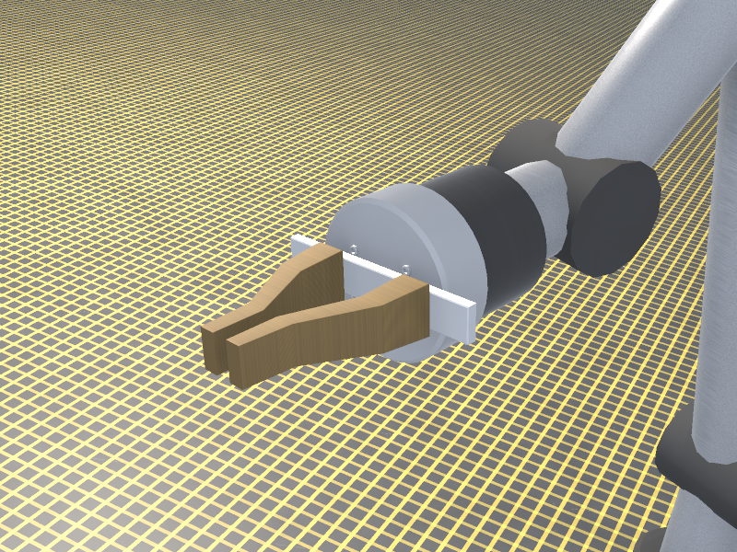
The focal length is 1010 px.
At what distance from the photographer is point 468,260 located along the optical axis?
17.90 inches

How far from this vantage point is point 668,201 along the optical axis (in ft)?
5.18

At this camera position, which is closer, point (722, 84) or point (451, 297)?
point (451, 297)

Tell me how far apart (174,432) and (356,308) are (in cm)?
51.1

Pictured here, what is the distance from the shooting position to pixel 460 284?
1.479 ft

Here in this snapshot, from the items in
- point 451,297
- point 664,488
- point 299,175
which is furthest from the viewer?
point 299,175

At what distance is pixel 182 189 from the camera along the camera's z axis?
1397mm

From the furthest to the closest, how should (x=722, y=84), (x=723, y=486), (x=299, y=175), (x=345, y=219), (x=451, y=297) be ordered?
(x=299, y=175) → (x=723, y=486) → (x=722, y=84) → (x=345, y=219) → (x=451, y=297)

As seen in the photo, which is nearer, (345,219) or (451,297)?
(451,297)

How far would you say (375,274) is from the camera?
46.6 cm

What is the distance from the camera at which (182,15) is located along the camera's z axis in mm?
2333

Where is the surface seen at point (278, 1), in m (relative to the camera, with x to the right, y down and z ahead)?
(-0.231, -0.708, 2.593)

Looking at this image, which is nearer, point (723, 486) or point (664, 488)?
point (723, 486)

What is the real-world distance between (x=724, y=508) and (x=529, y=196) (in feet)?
1.06

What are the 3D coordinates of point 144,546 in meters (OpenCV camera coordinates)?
(-0.170, 0.204, 0.761)

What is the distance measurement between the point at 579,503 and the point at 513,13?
2162mm

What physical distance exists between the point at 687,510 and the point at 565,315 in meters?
0.47

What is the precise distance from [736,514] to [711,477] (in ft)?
0.10

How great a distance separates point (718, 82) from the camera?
523 mm

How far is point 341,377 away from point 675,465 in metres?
0.38

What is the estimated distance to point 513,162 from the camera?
1.843 ft

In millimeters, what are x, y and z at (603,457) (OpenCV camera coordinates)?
(218, 169, 934)

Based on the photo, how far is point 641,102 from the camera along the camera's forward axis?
52.0 centimetres
